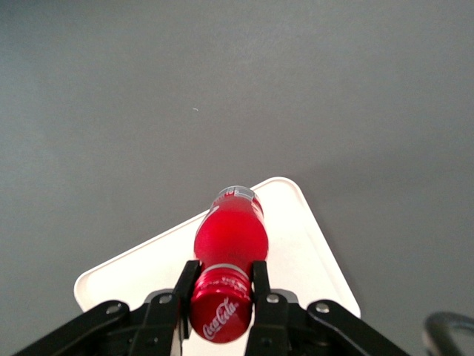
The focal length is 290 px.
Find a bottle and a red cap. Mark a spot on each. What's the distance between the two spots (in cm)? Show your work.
Bottle: at (231, 240), depth ~ 16.0 cm
Red cap: at (221, 302), depth ~ 11.6 cm
Gap across the image ~ 1.6 cm
Depth gap = 16.0 - 11.6 = 4.4 cm
Total distance = sqrt(gap across the image**2 + depth gap**2) = sqrt(1.6**2 + 4.4**2) = 4.7 cm
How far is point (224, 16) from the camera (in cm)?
38.7
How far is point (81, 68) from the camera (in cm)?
39.8
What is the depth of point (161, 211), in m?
0.422
